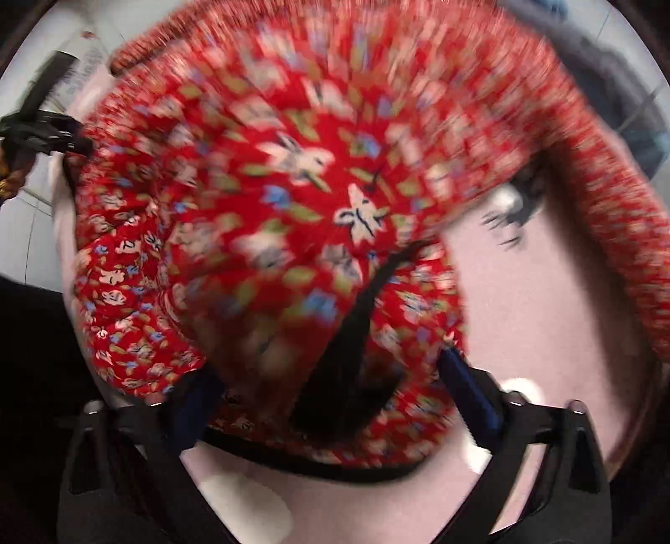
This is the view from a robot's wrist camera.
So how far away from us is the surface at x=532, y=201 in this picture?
The distance from the camera to the surface at x=532, y=201 comes out to 158 millimetres.
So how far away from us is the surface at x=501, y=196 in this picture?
The distance from the camera to the surface at x=501, y=196 comes out to 161 millimetres.
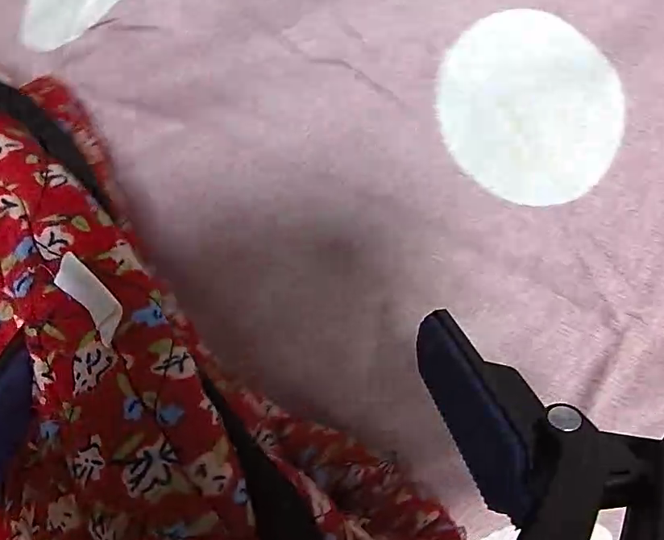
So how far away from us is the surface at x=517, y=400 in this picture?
The distance from the camera to the surface at x=517, y=400 comes out to 85 millimetres.
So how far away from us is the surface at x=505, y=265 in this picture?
The distance from the camera to the surface at x=505, y=265 comes out to 139 millimetres.
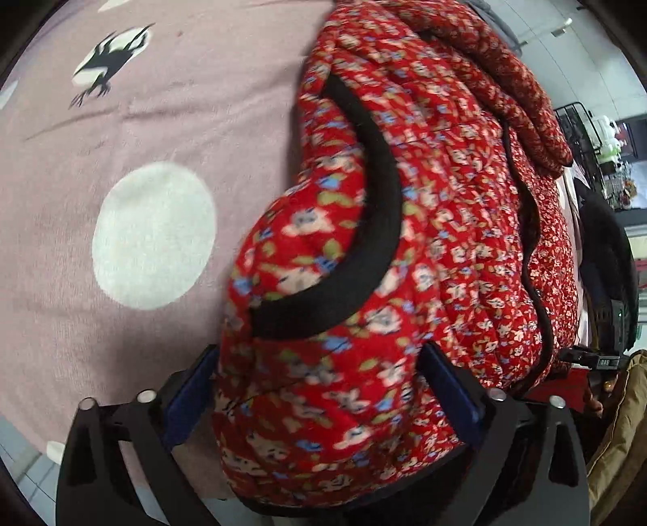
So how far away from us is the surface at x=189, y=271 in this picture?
The distance from the camera to the surface at x=189, y=271 comes out to 114 millimetres.
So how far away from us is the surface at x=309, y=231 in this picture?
The distance from the camera to the surface at x=309, y=231 comes out to 86 millimetres.
